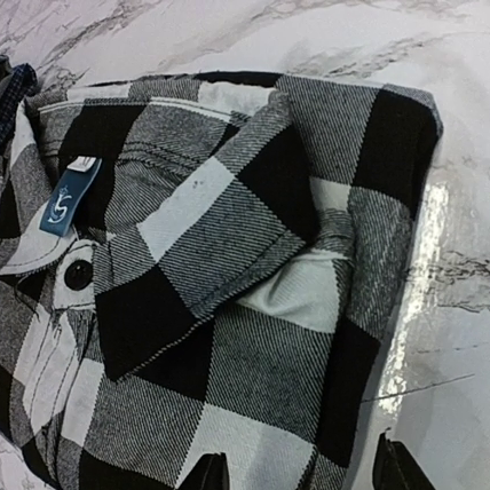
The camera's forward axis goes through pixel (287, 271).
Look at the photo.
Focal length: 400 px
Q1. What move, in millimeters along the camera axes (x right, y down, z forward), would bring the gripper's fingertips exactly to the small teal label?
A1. [-87, -88, 49]

